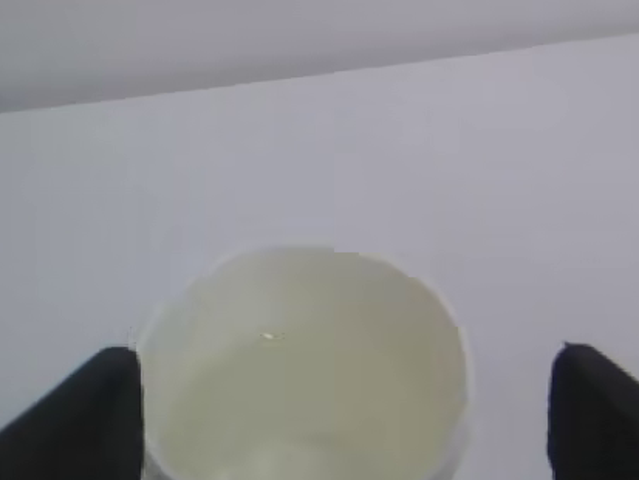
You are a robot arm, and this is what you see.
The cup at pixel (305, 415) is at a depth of twenty-two centimetres.
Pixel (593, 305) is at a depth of thirty centimetres.
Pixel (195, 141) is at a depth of thirty-eight centimetres.
